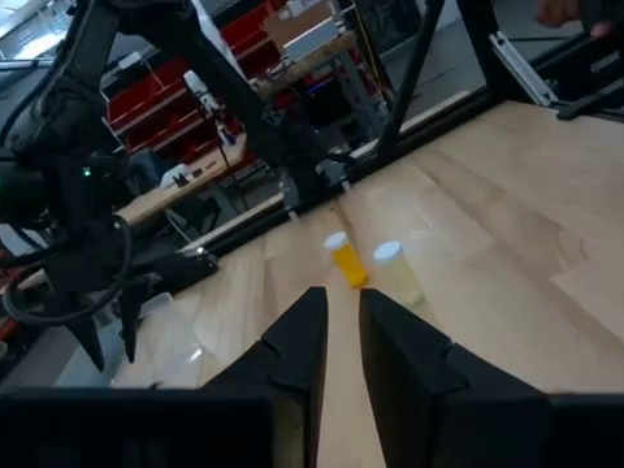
### distance from camera to the spot at pixel (563, 251)?
0.360 meters.

### How far away does the spot at pixel (50, 312) sit from the point where this was shot?
0.400 meters.

### Given 0.4 meters, is the spot at pixel (248, 105) nearer the camera than that? Return a boolean.
False

### which one is more distant the spot at pixel (312, 204) or the spot at pixel (44, 26)
The spot at pixel (44, 26).

### How far is the spot at pixel (12, 304) from me, looking through this camera?
0.377 meters.

